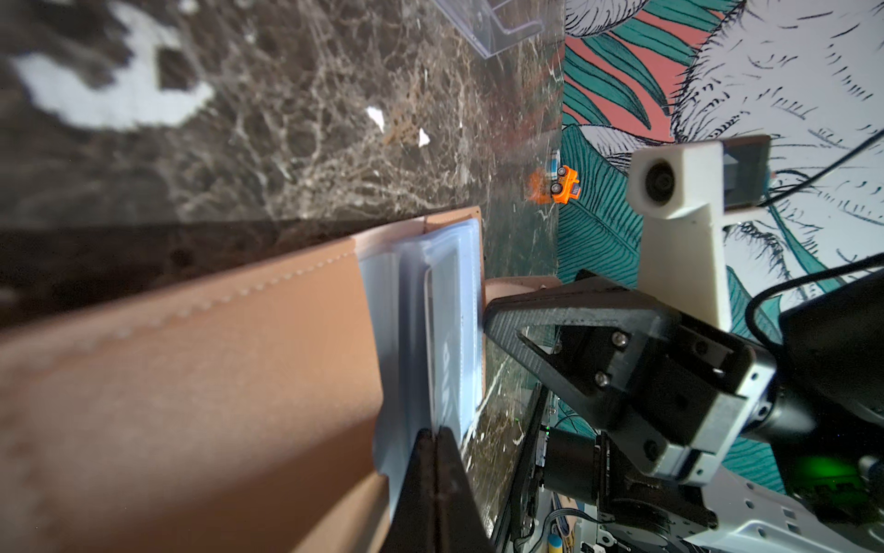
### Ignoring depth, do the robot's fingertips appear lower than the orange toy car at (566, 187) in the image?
yes

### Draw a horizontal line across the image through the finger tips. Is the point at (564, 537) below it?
yes

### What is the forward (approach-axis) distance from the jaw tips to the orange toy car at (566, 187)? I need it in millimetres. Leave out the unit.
359

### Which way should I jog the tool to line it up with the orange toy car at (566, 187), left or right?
right

